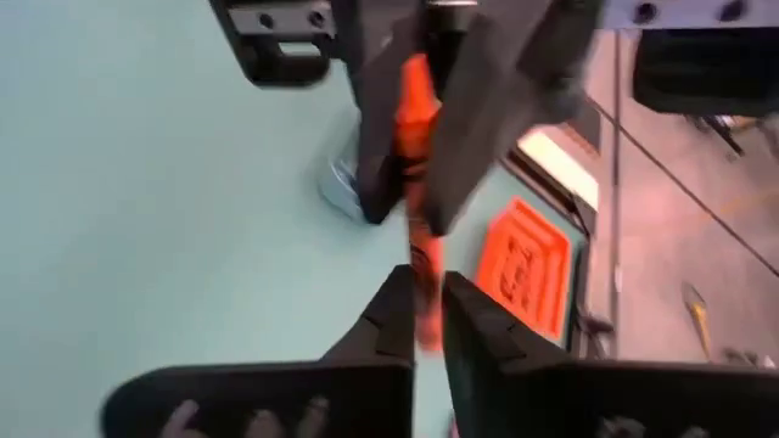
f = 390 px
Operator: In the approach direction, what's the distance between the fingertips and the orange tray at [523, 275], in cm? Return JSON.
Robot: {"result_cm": 35.3}
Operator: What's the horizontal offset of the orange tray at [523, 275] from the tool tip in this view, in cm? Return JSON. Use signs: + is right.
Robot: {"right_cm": 15.8}
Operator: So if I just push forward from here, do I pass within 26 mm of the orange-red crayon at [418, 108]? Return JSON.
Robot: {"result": false}
